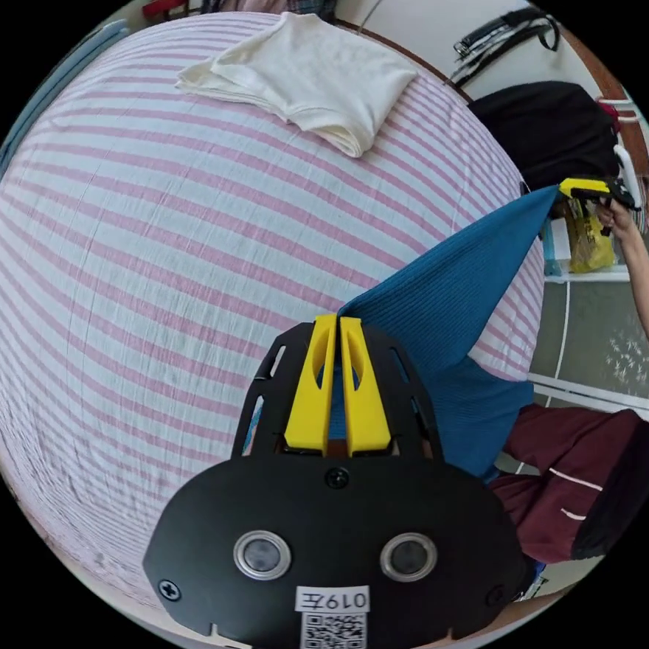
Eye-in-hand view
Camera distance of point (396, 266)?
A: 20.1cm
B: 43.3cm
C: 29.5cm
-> C: 29.5cm
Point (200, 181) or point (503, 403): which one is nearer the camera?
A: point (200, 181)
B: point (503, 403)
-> A: point (200, 181)
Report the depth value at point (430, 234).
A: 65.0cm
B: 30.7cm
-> B: 30.7cm
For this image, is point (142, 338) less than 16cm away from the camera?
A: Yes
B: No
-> B: No
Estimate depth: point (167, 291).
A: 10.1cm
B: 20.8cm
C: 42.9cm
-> B: 20.8cm
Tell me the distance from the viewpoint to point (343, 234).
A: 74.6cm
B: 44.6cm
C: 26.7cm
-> C: 26.7cm
